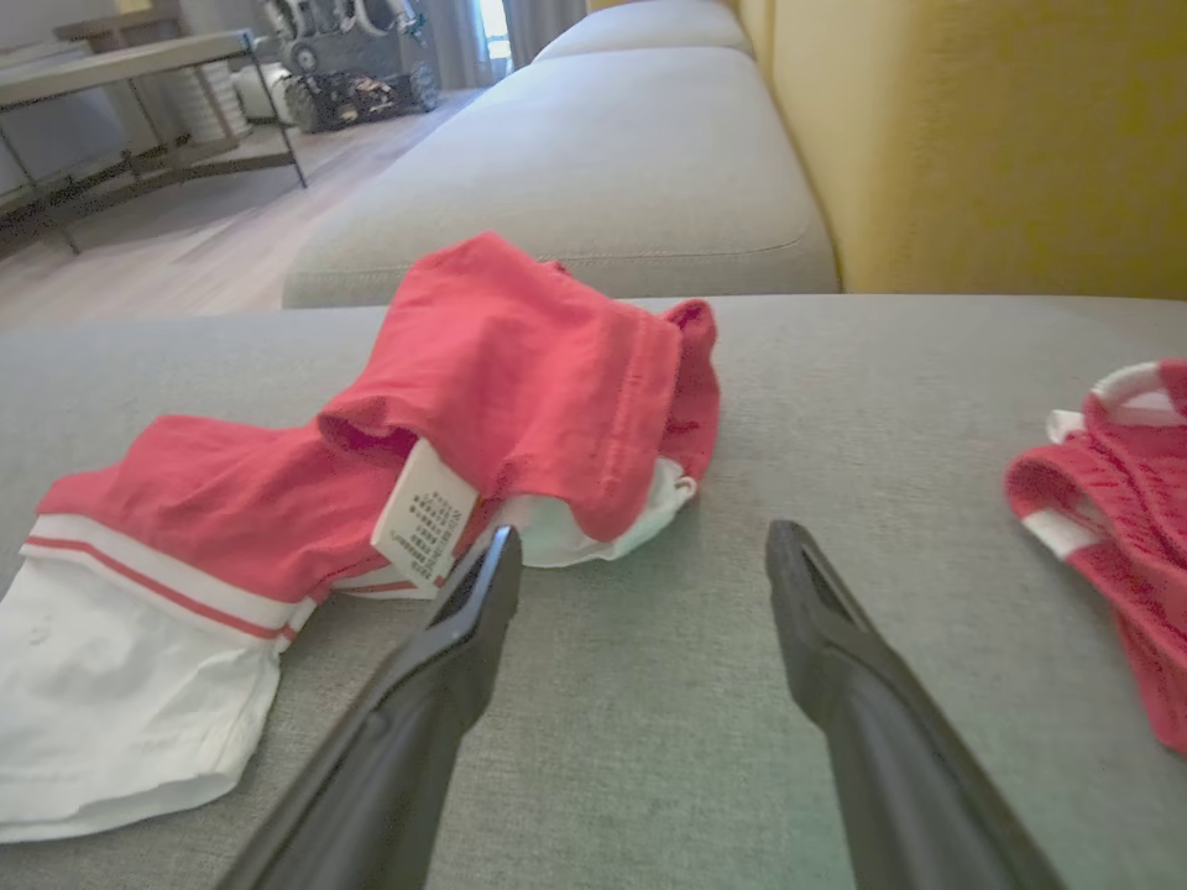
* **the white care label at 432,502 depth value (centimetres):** 16
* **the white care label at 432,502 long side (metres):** 0.03
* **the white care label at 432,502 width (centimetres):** 2
